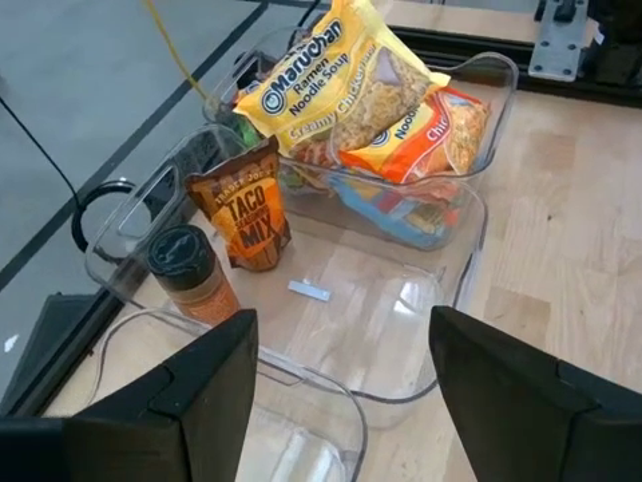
<question>Were the spice bottle @ <187, 268> exchanged with an item placed at the very middle of the picture, in which direction, right or left, would the spice bottle @ <187, 268> be carried?</question>
<answer>Right</answer>
<question>Suppose a camera move to centre the spice bottle @ <187, 268> is too large. Which side of centre will the spice bottle @ <187, 268> end up on, right or left?</question>
<answer>Right</answer>
